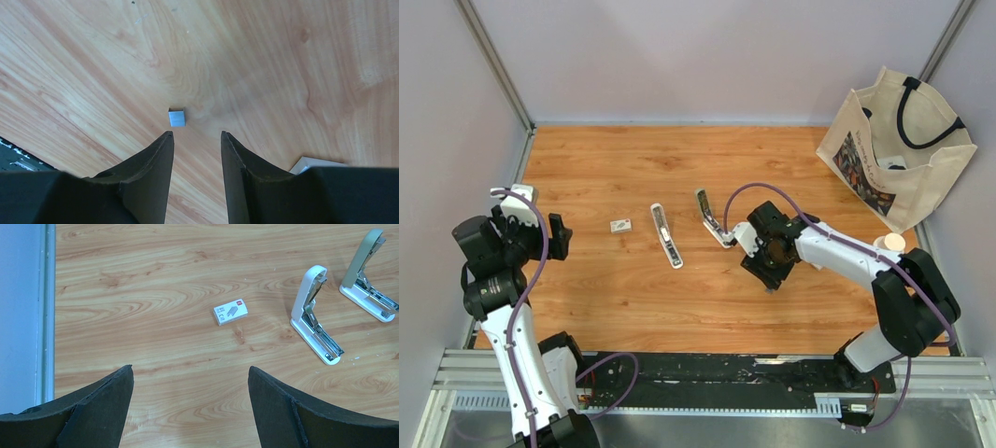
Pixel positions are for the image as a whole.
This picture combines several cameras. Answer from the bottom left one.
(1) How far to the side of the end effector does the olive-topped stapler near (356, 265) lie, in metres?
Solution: Right by 0.274 metres
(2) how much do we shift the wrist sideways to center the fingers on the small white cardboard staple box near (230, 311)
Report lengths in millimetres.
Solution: Right by 68 millimetres
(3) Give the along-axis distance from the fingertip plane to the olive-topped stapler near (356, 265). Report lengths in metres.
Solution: 0.246 metres
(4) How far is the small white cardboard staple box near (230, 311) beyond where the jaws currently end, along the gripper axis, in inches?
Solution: 7.9 inches
